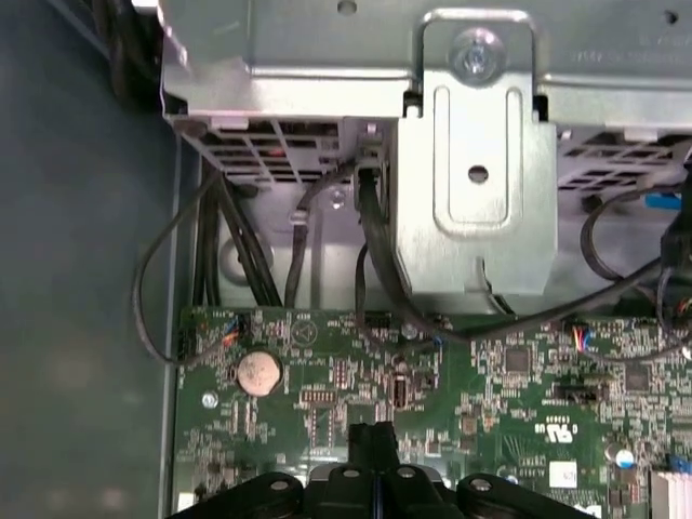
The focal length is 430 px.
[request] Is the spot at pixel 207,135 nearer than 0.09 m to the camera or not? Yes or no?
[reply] no
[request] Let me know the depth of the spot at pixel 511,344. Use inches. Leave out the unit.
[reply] 8.2
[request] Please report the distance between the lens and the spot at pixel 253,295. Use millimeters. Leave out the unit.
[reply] 225
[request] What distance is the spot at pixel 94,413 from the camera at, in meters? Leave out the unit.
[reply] 0.145
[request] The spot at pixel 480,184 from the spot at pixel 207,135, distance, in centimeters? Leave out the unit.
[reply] 9.7
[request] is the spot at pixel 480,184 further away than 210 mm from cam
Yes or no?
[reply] no
